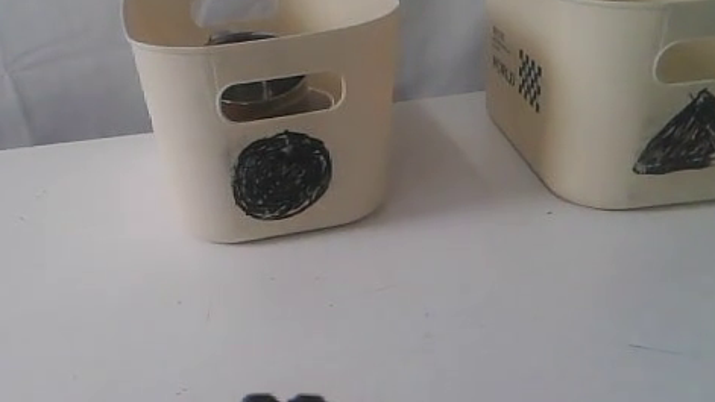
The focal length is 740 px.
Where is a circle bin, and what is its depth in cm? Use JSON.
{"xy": [274, 169], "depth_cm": 48.7}
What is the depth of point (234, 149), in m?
0.475
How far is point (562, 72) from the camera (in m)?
0.481
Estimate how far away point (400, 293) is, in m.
0.460
